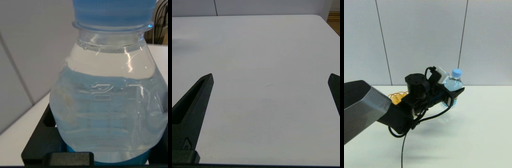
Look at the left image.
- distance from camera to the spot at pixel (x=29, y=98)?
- In camera coordinates, the spot at pixel (x=29, y=98) has a depth of 34.9 cm.
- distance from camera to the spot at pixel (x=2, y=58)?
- In camera coordinates, the spot at pixel (x=2, y=58) has a depth of 28.2 cm.
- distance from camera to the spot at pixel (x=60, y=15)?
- In camera coordinates, the spot at pixel (x=60, y=15) has a depth of 37.1 cm.
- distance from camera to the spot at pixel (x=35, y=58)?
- In camera coordinates, the spot at pixel (x=35, y=58) has a depth of 34.1 cm.
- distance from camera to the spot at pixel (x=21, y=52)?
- In camera coordinates, the spot at pixel (x=21, y=52) has a depth of 31.0 cm.
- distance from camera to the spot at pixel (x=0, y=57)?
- In camera coordinates, the spot at pixel (x=0, y=57) has a depth of 28.1 cm.
